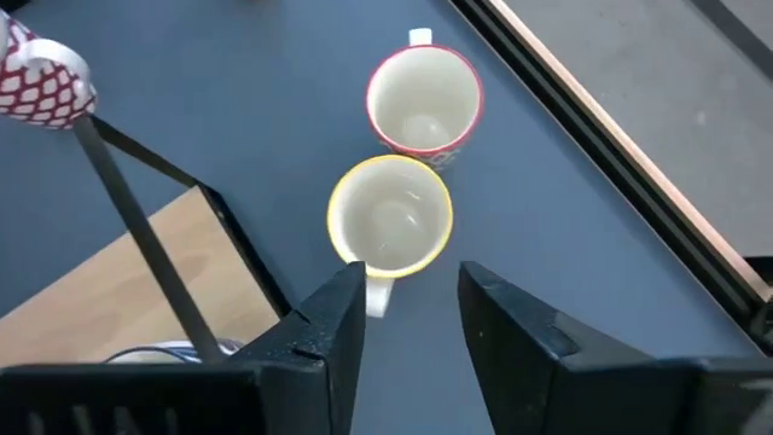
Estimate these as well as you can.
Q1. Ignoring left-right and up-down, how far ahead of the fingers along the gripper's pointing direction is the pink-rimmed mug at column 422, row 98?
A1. ~0.212 metres.

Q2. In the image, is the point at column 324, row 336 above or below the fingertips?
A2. Below.

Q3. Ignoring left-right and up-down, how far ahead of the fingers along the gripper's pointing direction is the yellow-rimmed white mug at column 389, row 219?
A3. ~0.243 metres.

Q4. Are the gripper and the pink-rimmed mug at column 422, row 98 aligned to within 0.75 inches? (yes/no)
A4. No.

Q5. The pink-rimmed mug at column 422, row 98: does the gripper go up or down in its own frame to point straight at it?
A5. Up.

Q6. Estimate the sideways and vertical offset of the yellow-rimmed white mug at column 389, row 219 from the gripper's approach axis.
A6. Left 0.007 metres, down 0.072 metres.

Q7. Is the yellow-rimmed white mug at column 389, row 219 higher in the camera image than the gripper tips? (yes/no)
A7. Yes.

